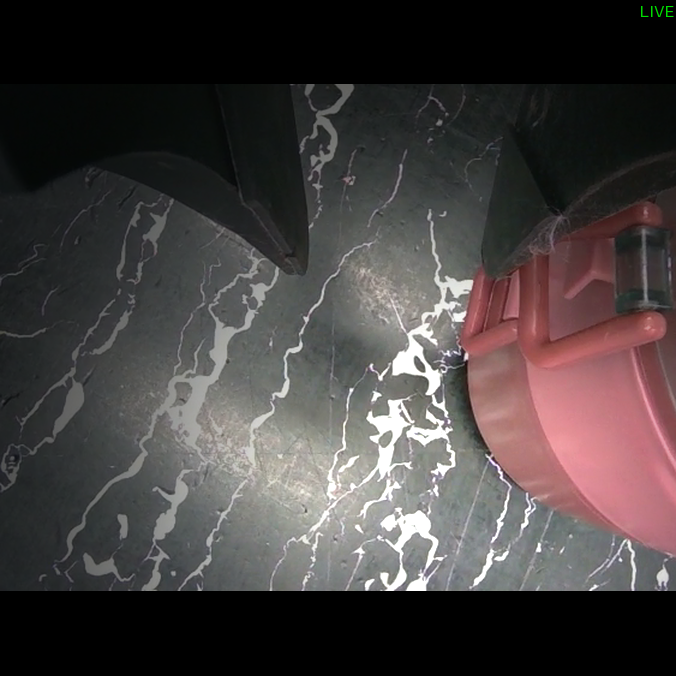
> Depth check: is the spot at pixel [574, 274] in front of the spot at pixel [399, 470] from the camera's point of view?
Yes.
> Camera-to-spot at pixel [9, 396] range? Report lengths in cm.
About 26.8 centimetres.
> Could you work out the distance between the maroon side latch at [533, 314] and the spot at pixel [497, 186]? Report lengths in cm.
About 3.4 centimetres.
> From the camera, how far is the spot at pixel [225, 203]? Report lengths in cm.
About 9.0 centimetres.
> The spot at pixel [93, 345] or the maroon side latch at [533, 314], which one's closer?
The maroon side latch at [533, 314].
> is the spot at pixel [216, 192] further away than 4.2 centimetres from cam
Yes.
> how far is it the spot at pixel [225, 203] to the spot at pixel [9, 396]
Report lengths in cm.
About 23.4 centimetres.
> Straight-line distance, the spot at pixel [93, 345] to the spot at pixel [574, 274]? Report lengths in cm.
About 23.7 centimetres.
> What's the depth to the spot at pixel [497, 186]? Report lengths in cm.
About 12.8 centimetres.
